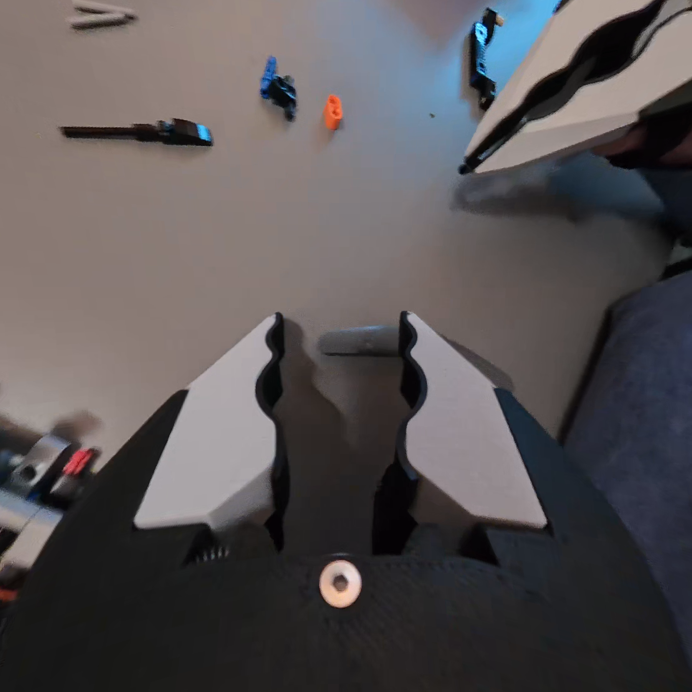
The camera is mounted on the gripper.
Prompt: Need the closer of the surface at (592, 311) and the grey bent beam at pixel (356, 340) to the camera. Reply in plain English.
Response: The grey bent beam at pixel (356, 340) is closer to the camera.

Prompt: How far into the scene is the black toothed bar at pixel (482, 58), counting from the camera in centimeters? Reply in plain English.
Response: Around 24.2 cm.

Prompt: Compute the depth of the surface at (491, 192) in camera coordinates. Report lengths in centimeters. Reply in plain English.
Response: Its depth is about 22.6 cm.

